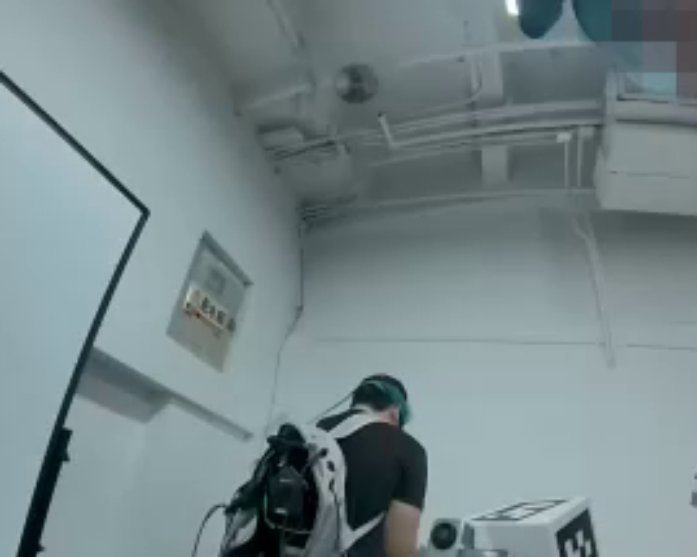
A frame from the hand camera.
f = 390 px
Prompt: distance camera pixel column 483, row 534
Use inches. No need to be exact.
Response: 7 in

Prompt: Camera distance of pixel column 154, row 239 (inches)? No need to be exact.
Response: 61 in

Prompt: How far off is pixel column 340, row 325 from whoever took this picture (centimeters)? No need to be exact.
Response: 245 cm

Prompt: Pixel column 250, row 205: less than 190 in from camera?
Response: yes

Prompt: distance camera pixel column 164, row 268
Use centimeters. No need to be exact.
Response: 158 cm

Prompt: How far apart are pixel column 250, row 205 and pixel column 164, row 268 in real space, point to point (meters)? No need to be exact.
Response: 0.80 m

